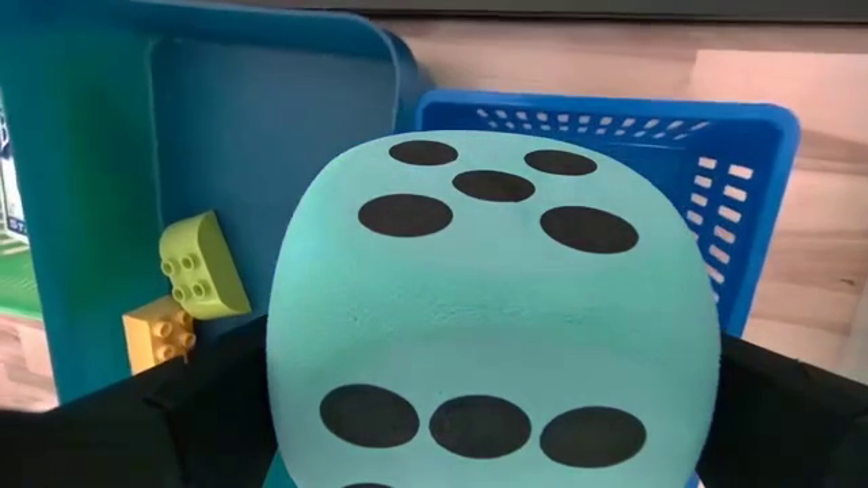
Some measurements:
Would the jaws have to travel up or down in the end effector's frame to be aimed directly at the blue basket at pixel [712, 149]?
Move the gripper up.
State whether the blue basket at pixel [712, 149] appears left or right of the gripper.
Should be right.
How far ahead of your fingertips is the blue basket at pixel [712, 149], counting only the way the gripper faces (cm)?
Estimated 6.1 cm.
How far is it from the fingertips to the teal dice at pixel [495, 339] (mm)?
I estimate 40 mm.
